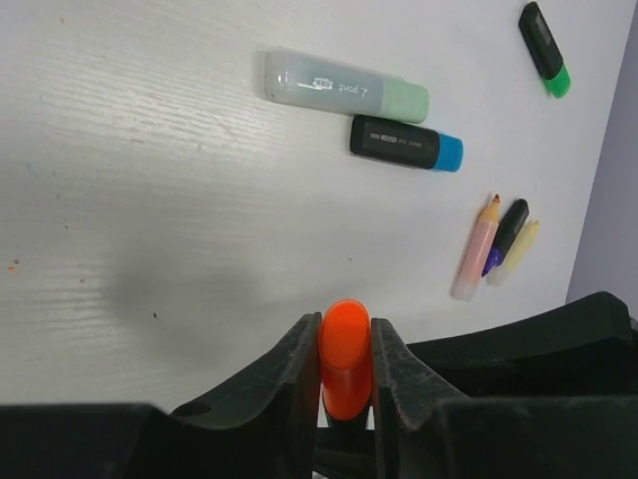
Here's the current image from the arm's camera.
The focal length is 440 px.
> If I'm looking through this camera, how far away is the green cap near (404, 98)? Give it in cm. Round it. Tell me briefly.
About 27 centimetres from the camera.
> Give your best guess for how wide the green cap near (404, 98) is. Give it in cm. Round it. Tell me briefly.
Somewhere near 2 centimetres.
